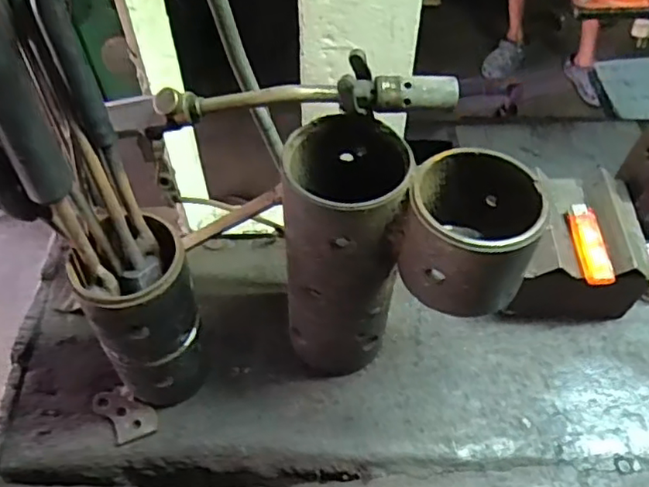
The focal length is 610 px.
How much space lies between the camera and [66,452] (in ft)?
1.678

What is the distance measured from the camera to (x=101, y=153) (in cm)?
39.5

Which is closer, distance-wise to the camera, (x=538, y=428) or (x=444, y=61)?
(x=538, y=428)

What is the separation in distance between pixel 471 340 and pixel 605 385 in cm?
12.5

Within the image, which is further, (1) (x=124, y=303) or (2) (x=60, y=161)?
(1) (x=124, y=303)

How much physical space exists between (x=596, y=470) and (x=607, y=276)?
163 mm

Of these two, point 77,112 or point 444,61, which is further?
point 444,61

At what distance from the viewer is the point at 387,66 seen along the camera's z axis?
671 mm

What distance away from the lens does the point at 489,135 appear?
0.970m

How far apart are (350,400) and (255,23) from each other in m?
0.555

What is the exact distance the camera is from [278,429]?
52.8 cm

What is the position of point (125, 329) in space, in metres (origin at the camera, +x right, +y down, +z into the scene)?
(-0.141, 0.061, 0.430)

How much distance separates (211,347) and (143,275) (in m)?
0.165

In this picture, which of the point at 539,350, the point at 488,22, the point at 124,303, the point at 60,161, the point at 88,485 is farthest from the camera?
the point at 488,22

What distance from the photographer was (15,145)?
346mm

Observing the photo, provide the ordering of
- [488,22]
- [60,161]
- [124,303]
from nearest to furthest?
[60,161] < [124,303] < [488,22]

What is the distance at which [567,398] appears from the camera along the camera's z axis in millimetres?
546

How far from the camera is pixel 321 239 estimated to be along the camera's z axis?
407 mm

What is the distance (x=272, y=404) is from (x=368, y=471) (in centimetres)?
10.1

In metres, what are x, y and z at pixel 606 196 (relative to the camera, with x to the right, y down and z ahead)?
(0.264, -0.044, 0.569)

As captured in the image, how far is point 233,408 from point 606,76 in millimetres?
1338

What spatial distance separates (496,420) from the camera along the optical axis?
53.3 cm

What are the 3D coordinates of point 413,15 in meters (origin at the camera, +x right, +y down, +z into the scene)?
(0.093, -0.235, 0.629)
